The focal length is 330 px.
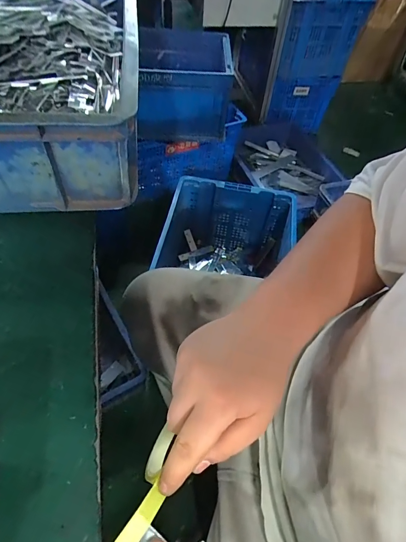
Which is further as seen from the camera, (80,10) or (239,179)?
(239,179)

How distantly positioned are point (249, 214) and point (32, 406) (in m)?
1.049

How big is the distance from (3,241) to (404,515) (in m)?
0.439

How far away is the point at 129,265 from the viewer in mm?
1271

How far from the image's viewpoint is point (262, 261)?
1308 millimetres

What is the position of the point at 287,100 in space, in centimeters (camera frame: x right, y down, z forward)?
(47.2, -95.1, 184.5)

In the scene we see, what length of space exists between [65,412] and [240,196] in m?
1.010

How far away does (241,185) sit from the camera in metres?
1.150

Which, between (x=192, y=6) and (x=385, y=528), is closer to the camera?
(x=385, y=528)

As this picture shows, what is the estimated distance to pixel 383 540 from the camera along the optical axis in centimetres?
21.4

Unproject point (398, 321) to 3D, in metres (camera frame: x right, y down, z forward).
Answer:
(0.146, 0.038, 0.246)

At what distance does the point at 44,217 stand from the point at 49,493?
0.286 metres

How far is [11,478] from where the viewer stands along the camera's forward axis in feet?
0.808

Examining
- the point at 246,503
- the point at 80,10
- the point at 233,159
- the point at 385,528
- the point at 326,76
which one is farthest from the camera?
the point at 326,76

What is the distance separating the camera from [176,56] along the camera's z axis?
1.371m

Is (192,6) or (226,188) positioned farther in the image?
(192,6)

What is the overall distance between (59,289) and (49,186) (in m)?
0.117

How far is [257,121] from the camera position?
74.12 inches

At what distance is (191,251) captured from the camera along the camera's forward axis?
52.04 inches

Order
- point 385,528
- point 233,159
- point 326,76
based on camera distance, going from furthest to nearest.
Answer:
point 326,76 → point 233,159 → point 385,528

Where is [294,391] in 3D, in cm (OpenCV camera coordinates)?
(9.8, 12.8, 35.1)

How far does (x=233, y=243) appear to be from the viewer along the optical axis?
1329 mm

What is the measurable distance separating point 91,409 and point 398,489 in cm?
23.5
